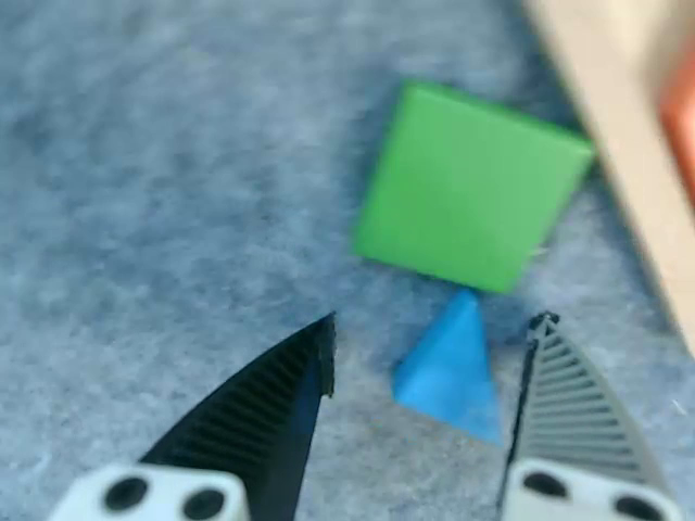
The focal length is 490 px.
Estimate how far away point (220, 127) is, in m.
0.10
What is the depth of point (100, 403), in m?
0.14
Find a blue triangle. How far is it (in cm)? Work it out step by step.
Pixel: (451, 372)
Edge pixels: (393, 381), (489, 364)
Size in pixels = √((489 − 393)² + (381 − 364)²) = 97 px
Actual size ≈ 2.4 cm
Distance from the camera = focal length × actual size / size in pixels = 490 × 2.4 / 97 = 12.1 cm
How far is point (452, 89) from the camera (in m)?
0.09
